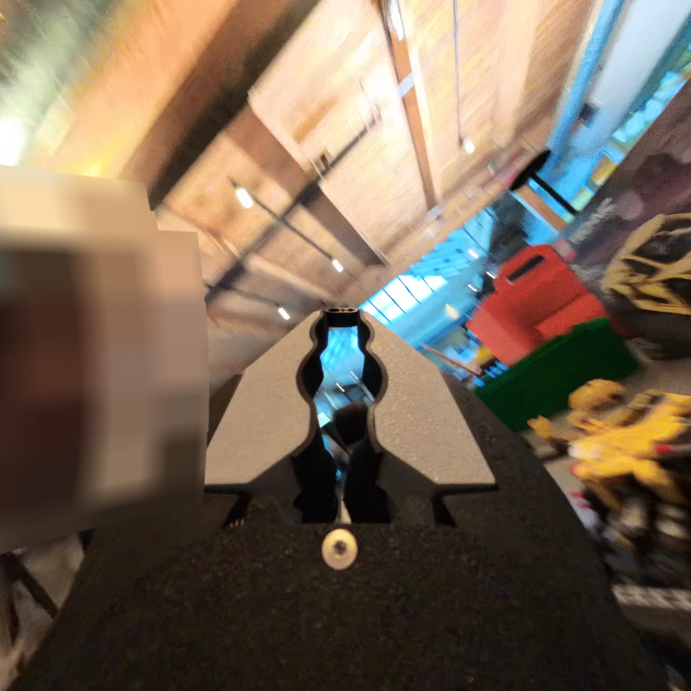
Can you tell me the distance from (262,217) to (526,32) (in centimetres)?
333.1

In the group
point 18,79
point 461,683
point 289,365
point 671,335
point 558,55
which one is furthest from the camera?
point 558,55

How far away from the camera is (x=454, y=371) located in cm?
395.5

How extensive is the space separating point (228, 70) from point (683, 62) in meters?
5.329

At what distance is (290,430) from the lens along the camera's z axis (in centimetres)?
7.6

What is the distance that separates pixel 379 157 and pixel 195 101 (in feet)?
8.426

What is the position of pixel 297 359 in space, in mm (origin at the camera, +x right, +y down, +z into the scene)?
(-17, 5, 101)

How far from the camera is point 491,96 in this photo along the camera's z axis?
13.016 ft

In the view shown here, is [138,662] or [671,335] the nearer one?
[138,662]

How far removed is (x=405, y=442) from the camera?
0.238ft

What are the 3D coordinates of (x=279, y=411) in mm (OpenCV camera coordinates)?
(-19, 19, 81)

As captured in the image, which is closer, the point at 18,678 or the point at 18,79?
the point at 18,678

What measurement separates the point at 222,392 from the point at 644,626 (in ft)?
0.723

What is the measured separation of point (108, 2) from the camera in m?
1.224

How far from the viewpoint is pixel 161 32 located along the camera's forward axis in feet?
4.622

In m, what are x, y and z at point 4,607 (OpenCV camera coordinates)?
(-0.330, 0.254, 0.281)

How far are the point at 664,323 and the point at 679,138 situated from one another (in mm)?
258

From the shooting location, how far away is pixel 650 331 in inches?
18.17

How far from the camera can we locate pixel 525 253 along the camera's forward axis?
0.795 m

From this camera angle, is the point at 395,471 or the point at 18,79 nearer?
the point at 395,471

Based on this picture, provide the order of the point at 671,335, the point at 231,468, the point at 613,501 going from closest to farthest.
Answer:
the point at 231,468 → the point at 613,501 → the point at 671,335

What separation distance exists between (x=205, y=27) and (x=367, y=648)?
7.500 ft

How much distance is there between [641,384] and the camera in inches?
17.71
